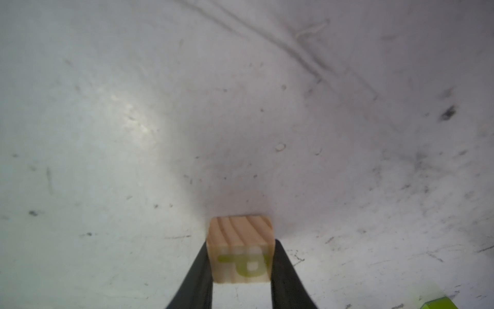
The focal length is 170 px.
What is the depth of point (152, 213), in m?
0.078
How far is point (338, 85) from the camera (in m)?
0.060
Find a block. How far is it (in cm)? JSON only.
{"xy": [240, 237], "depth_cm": 7.8}
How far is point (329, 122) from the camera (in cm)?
6.7
